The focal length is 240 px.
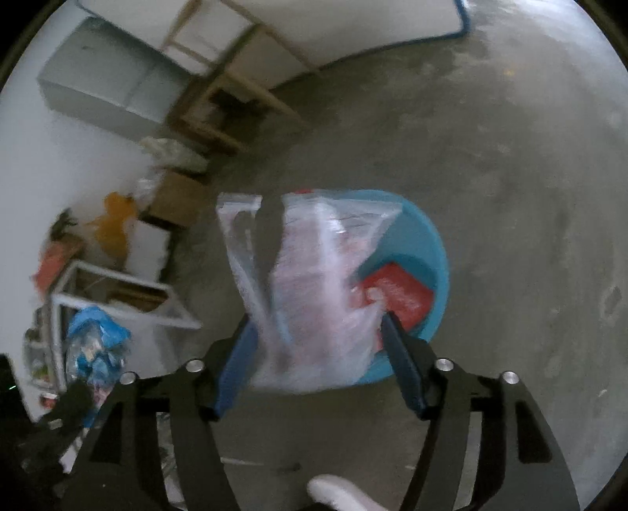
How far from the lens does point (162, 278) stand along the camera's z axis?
54.62 inches

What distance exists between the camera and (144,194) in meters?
1.067

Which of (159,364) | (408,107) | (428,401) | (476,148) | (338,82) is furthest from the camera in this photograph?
(159,364)

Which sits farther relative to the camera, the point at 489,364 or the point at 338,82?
the point at 338,82

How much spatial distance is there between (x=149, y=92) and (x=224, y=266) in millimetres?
1205

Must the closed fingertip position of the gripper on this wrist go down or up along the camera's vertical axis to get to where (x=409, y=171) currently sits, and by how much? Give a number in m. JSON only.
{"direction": "up", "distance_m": 0.241}

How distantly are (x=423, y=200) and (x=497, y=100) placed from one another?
1.227ft

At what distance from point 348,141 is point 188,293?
0.980m

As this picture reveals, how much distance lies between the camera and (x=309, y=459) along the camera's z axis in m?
0.471

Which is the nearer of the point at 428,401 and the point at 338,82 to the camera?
the point at 428,401

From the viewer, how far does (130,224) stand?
3.851ft

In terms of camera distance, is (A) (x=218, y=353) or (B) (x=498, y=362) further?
(B) (x=498, y=362)

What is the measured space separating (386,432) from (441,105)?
2.642ft

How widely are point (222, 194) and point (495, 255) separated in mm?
1142

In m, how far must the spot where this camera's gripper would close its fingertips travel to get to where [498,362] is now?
0.395

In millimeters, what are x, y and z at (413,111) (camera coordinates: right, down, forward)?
(261, -409, 550)

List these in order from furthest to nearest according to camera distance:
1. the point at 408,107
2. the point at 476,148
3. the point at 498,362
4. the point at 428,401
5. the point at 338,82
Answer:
the point at 338,82 → the point at 408,107 → the point at 476,148 → the point at 498,362 → the point at 428,401

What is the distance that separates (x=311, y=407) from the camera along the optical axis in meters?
0.522

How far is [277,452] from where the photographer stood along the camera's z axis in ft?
1.751

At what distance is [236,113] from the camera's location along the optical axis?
119.1 cm

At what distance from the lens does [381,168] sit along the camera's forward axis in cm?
57.3

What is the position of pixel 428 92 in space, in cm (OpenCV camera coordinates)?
(31.6, -47.9, 52.9)

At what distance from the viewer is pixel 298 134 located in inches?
33.14

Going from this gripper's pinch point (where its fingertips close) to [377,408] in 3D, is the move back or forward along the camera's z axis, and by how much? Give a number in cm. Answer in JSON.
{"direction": "forward", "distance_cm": 29.9}

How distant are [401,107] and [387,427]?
0.819 metres

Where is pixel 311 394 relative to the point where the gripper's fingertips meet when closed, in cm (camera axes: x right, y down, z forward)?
(-2.2, 30.0, 40.4)

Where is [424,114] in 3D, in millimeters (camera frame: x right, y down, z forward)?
(283, -385, 525)
